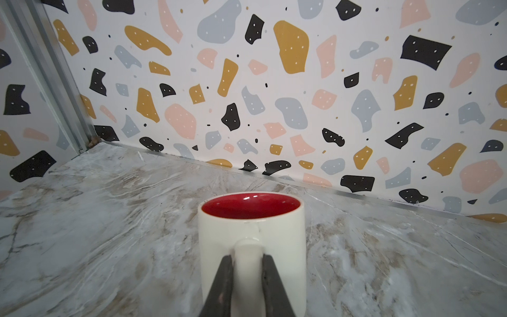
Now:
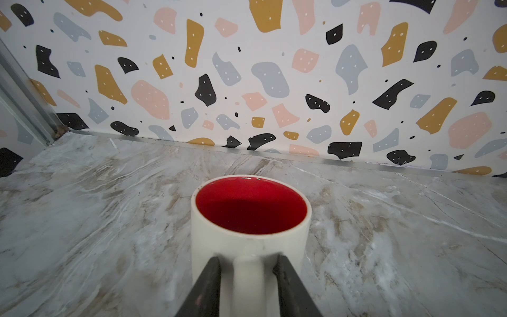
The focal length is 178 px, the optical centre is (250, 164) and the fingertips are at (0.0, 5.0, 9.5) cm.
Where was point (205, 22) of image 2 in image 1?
[240, 62]
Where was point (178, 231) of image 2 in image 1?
[196, 243]
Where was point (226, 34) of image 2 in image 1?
[257, 72]
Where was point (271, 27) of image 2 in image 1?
[296, 70]
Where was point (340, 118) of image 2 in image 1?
[354, 153]
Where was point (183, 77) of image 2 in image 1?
[213, 104]
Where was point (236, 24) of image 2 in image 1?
[266, 65]
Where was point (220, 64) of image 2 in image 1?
[248, 96]
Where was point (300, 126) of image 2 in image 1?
[315, 156]
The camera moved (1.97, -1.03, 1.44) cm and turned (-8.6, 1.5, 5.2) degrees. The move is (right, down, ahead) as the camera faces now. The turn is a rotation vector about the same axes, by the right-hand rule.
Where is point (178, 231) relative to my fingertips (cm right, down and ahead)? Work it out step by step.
In image 1: (196, 243)
Lens distortion: small
With the camera's turn undone = (196, 243) rotated by (8.6, -1.5, -5.2) degrees = (200, 218)
Disparity in x = 200 - 178 = 22 px
Pixels from centre = 200 - 250 = -50 px
Depth = (focal length * move right - pixels from centre * move ahead) / disparity = (178 * 1.97 - (-50) * 1.44) / 22 = (350.66 - (-72)) / 22 = 422.66 / 22 = 19.2 cm
Right of the camera ≈ -7.7 cm
Down from the camera ≈ 6.7 cm
Offset = (right, down, depth) - fingertips = (-7.7, 6.7, 19.2) - (0.0, 5.0, 9.5) = (-7.7, 1.7, 9.7) cm
Between the fingers? no
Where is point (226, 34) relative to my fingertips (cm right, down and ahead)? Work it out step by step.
In image 1: (257, 72)
Lens distortion: small
With the camera's turn undone = (257, 72) rotated by (8.6, -1.5, -5.2) degrees = (242, 35)
Disparity in x = 242 - 226 = 16 px
Pixels from centre = 242 - 250 = -8 px
Depth = (focal length * move right - pixels from centre * move ahead) / disparity = (178 * 1.97 - (-8) * 1.44) / 16 = (350.66 - (-11.52)) / 16 = 362.18 / 16 = 22.6 cm
Right of the camera ≈ -3.0 cm
Down from the camera ≈ -15.6 cm
Offset = (right, down, depth) - fingertips = (-3.0, -15.6, 22.6) - (0.0, 5.0, 9.5) = (-3.0, -20.6, 13.1) cm
Between the fingers? no
